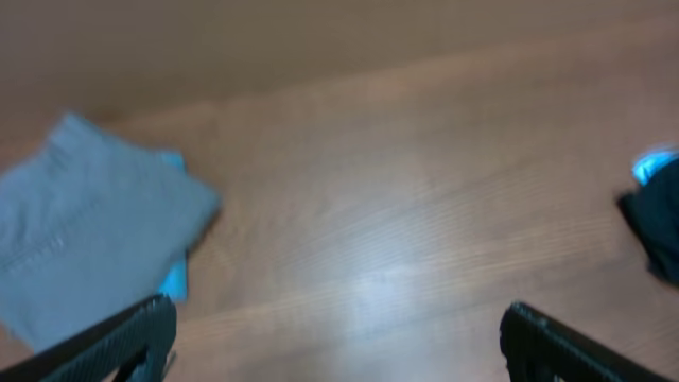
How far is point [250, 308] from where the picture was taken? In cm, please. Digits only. 48.2
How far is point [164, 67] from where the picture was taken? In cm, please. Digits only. 53.3
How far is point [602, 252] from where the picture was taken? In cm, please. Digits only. 51.4
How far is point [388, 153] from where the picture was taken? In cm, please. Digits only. 58.1
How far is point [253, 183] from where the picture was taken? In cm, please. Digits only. 55.9
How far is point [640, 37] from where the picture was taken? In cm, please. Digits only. 68.9
